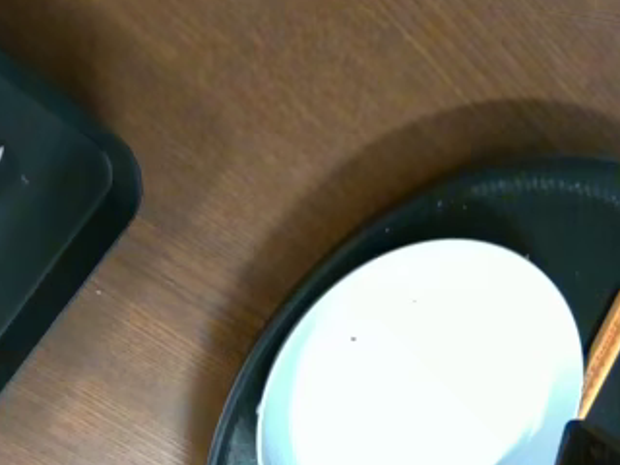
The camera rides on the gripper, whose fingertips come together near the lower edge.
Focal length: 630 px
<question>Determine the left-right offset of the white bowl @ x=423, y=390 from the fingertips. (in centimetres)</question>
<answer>Approximately 9.2 cm to the right.</answer>
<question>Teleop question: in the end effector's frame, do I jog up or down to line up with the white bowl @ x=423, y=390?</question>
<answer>It's down.</answer>
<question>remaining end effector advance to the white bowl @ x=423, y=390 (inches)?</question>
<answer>About 7.9 in.</answer>
